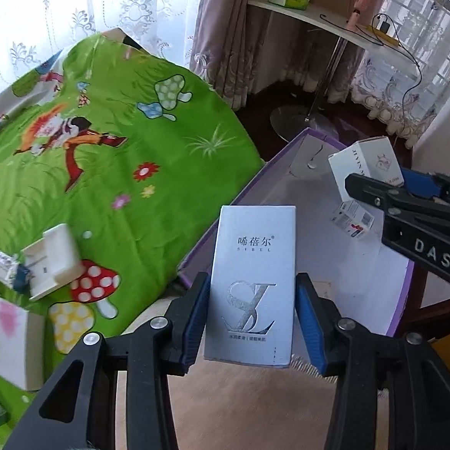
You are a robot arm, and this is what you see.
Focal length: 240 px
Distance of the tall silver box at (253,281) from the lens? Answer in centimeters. About 10.9 cm.
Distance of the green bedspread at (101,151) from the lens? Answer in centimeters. About 27.9 cm.
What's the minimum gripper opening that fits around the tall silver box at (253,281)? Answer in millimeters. I'd estimate 40 mm.
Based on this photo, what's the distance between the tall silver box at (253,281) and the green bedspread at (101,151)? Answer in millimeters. The distance is about 299 mm.
